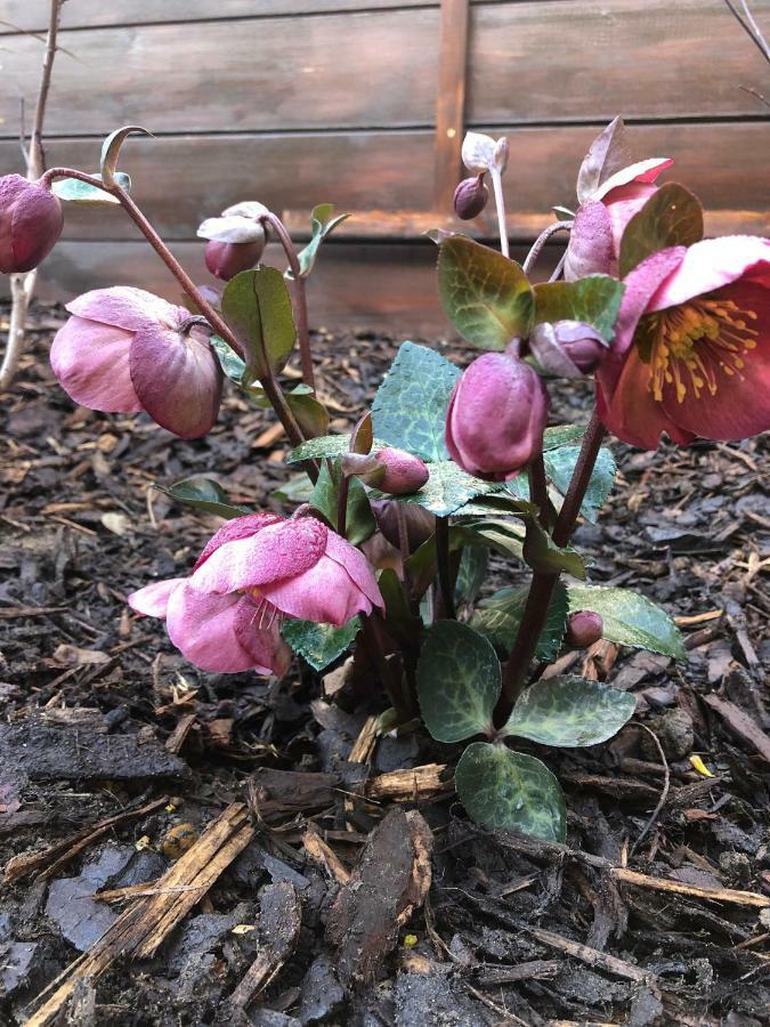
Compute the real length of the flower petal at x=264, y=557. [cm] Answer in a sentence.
It's 3.9 cm long.

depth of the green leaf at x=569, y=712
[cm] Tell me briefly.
Roughly 39.5 cm.

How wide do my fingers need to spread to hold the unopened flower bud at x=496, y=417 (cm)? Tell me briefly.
About 3.0 cm across.

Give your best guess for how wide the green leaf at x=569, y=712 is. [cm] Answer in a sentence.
I'd estimate 2.3 cm.

